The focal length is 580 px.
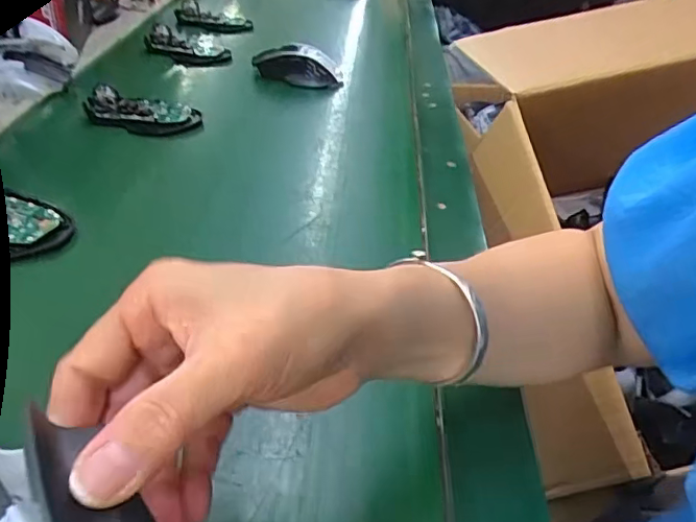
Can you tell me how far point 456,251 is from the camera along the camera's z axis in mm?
500

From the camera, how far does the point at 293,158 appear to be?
73.7 cm

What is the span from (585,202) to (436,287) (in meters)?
0.555

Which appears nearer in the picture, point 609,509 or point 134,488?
point 134,488

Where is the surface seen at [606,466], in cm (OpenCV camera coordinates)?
(19.2, 15.2, 43.3)

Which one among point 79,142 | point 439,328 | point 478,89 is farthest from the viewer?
point 478,89

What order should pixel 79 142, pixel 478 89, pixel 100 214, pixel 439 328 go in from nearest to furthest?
pixel 439 328 → pixel 79 142 → pixel 100 214 → pixel 478 89

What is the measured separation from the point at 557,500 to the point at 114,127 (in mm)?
544

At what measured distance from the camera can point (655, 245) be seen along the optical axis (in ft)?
0.803

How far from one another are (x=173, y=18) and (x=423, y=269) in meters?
0.796

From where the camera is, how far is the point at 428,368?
260mm

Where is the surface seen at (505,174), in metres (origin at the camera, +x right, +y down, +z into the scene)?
(0.173, -0.095, 0.642)

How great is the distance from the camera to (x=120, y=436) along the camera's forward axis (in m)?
0.164

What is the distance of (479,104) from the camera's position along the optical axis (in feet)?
3.890

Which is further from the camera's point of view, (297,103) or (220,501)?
(297,103)

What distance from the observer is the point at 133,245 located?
0.709 meters

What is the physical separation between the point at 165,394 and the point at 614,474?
0.376 meters

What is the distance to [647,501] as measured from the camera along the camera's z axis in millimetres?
444

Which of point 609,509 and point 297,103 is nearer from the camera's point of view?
point 609,509

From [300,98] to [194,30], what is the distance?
28.0 centimetres

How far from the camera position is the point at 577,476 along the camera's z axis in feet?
1.513

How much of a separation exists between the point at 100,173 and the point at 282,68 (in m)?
0.252

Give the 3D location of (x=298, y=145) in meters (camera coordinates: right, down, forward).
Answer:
(-0.061, -0.143, 0.723)
